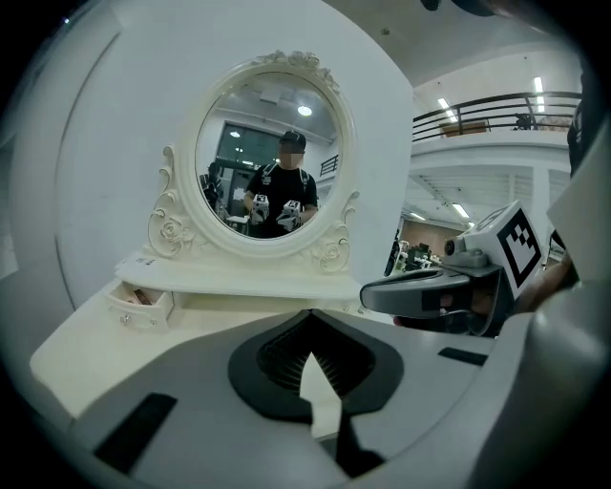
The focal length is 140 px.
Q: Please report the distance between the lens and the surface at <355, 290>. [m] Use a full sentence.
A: The depth of the surface at <355, 290> is 0.461 m.
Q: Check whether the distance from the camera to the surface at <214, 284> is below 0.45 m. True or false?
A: true
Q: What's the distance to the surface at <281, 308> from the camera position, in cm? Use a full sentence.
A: The camera sees the surface at <281, 308> at a depth of 42.4 cm.
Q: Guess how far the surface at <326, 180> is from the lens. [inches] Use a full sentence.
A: The depth of the surface at <326, 180> is 18.9 in.
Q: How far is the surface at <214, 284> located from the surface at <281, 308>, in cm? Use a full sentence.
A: Going straight from the surface at <214, 284> to the surface at <281, 308> covers 21.3 cm.
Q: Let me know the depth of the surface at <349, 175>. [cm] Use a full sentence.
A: The estimated depth of the surface at <349, 175> from the camera is 46.1 cm.
